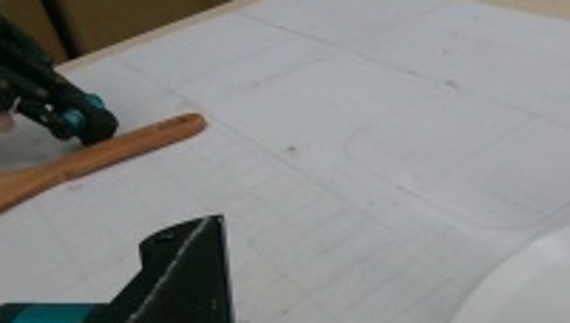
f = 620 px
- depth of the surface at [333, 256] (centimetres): 28.5
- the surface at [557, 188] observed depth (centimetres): 28.5
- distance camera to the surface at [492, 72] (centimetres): 40.9
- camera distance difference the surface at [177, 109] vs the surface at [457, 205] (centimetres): 18.6
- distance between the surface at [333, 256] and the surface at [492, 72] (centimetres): 20.0
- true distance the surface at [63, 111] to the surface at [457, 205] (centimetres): 27.2
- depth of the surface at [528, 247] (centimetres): 23.6
